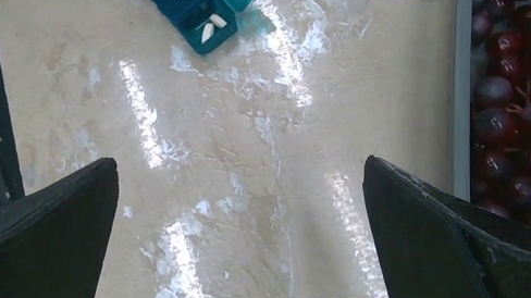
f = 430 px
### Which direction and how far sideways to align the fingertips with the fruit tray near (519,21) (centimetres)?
18.4cm right

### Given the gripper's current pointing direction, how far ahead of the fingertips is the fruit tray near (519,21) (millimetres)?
146mm

